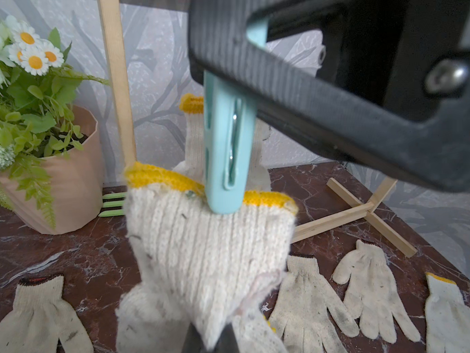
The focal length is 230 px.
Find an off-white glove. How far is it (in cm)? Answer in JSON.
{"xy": [204, 254], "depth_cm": 8.5}
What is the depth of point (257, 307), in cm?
9.7
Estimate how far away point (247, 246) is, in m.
0.087
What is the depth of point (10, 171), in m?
0.280
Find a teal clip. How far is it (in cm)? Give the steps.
Pixel: (226, 149)
Endpoints: (204, 142), (252, 143)
Size in the image = √((252 − 204)² + (143 − 142)²) = 48 px
True size ≈ 1.6 cm
Depth = focal length × true size ÷ size in the image = 230 × 1.6 ÷ 48 = 7.7 cm
